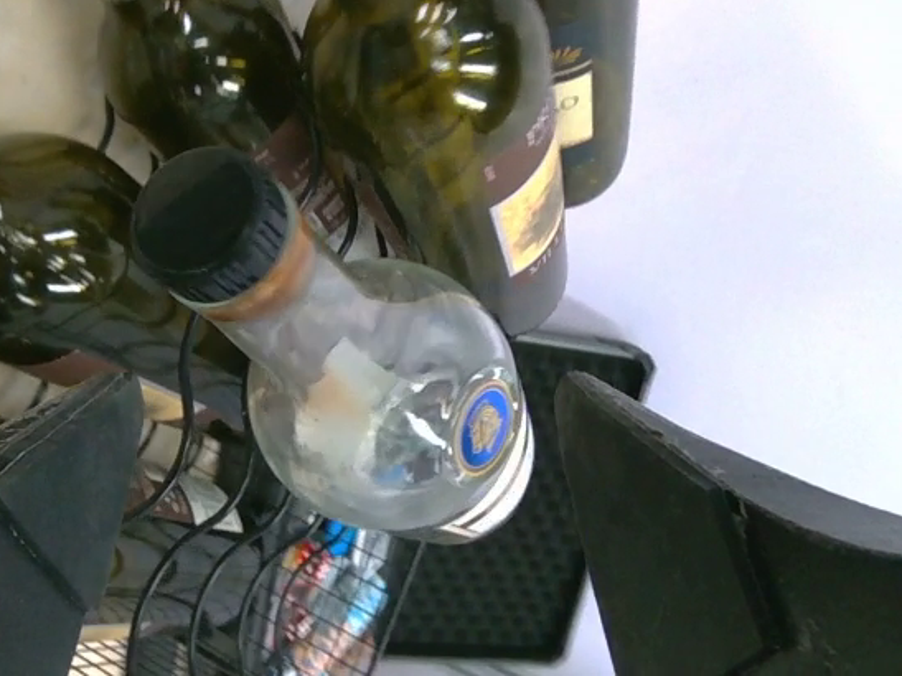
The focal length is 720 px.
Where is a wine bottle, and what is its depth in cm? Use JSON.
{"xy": [426, 23], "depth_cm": 18.0}
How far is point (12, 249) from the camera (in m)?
0.198
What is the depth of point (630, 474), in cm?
10.6
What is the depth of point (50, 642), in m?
0.104
